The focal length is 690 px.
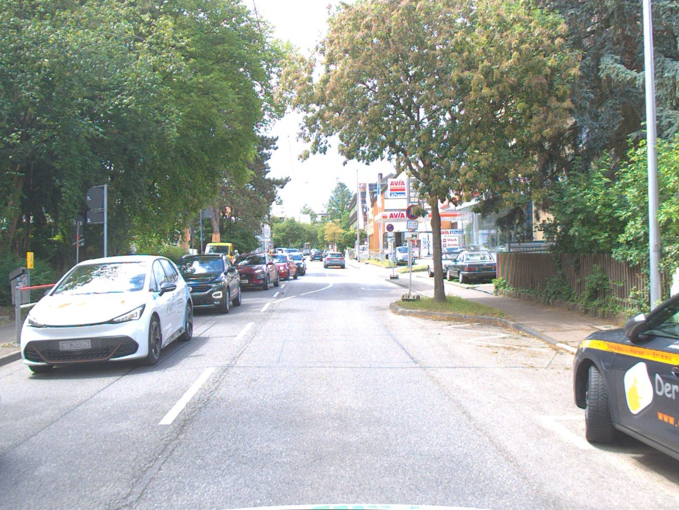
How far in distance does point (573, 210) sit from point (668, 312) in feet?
33.3

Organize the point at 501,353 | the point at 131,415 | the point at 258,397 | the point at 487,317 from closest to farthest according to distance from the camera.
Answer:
the point at 131,415 → the point at 258,397 → the point at 501,353 → the point at 487,317

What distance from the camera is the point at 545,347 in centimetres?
1130

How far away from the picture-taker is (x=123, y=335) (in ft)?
30.3

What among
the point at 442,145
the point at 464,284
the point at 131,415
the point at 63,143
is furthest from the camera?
the point at 464,284

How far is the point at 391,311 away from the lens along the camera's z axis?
17.5m

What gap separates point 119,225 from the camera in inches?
1137

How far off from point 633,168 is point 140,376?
9342 mm

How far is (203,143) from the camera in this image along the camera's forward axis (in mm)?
34464

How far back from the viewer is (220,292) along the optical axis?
1788cm

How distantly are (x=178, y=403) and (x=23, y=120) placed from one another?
19933mm

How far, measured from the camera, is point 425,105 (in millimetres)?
16130

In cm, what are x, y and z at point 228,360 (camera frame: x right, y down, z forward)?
(-154, 139, 952)

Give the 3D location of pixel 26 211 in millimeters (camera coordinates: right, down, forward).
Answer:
(-10036, -1346, 21849)

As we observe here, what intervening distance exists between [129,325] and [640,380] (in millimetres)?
6576

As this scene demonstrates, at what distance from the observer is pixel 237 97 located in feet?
89.9

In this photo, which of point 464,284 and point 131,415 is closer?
point 131,415

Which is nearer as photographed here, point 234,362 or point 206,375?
point 206,375

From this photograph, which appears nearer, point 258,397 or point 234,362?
point 258,397

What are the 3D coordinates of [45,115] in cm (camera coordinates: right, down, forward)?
(-899, -406, 2081)

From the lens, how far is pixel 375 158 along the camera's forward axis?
1837 cm

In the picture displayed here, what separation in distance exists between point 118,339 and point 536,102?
1072 centimetres

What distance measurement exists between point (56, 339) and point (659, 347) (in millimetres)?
7082
